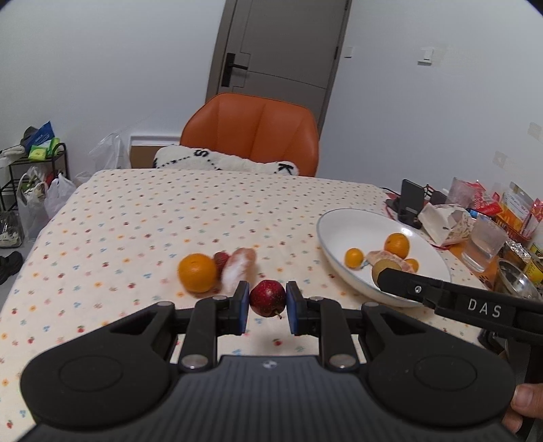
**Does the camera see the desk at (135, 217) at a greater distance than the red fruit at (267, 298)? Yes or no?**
Yes

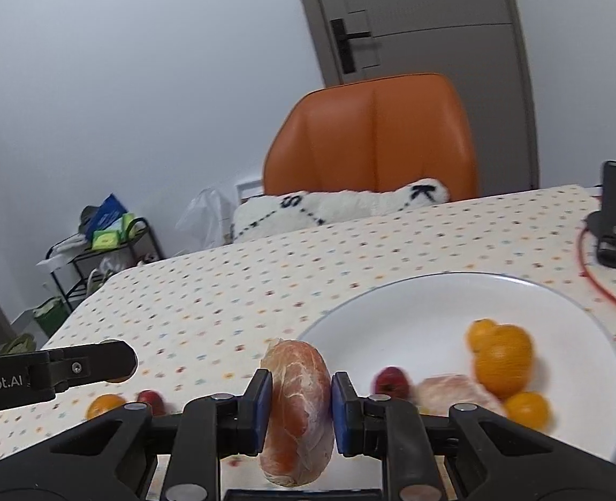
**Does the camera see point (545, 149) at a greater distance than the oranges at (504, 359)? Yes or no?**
Yes

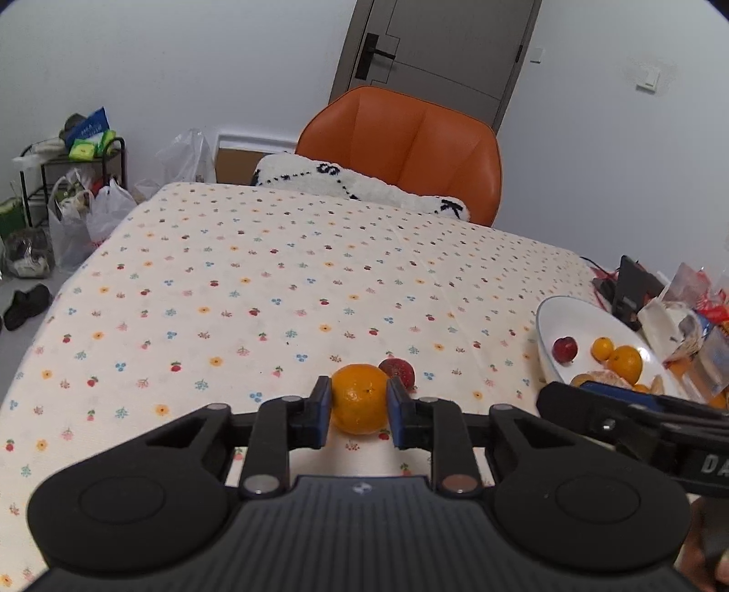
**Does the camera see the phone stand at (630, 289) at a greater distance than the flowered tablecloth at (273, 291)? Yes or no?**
Yes

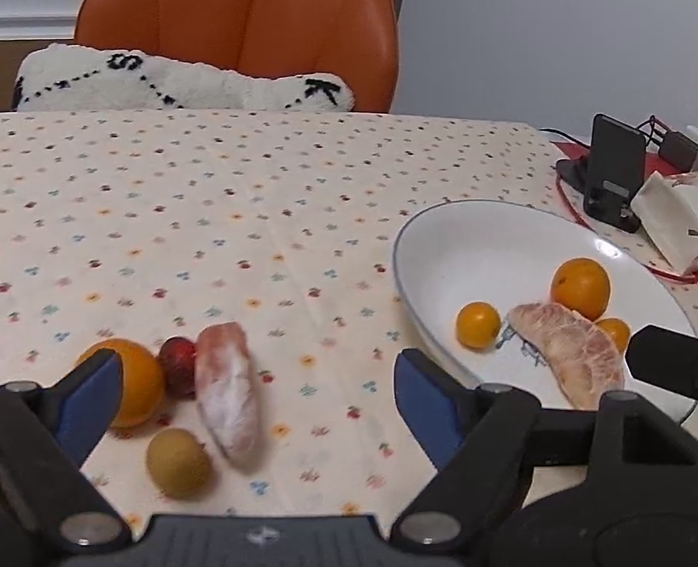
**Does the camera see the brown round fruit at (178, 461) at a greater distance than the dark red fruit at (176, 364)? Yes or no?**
No

